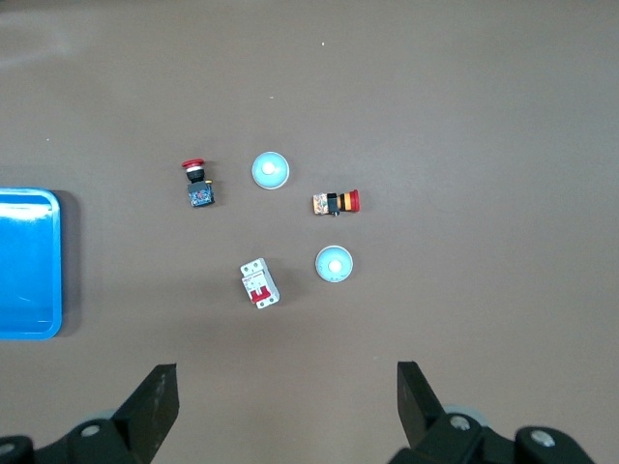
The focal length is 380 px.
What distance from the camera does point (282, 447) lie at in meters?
0.68

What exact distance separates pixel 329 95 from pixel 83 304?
0.58m

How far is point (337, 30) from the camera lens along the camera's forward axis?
643 millimetres

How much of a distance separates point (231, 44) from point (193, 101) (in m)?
0.12

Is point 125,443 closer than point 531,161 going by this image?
Yes

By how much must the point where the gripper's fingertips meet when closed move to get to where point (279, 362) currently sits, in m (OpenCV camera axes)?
(-0.048, 0.173, 0.507)

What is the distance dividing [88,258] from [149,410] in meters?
0.65

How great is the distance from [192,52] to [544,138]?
0.63 meters

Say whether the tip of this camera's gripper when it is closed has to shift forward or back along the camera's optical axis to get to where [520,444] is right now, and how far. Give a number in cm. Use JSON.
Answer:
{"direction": "back", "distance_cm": 6.9}

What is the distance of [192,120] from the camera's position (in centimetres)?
65.4

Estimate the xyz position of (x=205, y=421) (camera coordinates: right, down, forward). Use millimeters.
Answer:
(-193, 344, 678)

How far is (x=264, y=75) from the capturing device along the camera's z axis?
0.65 meters

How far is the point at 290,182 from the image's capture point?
2.154 feet

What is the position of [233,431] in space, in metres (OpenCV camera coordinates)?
(-0.142, 0.362, 0.678)

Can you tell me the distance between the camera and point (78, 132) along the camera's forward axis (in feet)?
2.16

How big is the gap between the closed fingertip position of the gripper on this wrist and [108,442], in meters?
0.08

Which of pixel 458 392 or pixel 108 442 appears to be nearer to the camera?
pixel 108 442

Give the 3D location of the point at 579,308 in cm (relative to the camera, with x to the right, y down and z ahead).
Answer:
(47.6, 13.4, 65.8)

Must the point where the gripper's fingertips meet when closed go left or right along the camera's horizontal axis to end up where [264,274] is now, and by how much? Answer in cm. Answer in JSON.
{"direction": "left", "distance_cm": 6.6}

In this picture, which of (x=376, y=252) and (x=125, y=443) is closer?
(x=125, y=443)

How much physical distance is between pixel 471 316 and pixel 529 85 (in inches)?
16.34

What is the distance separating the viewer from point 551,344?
662 mm

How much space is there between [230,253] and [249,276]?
3.21 inches

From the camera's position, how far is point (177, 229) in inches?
26.10

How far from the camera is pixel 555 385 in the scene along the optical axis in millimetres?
665
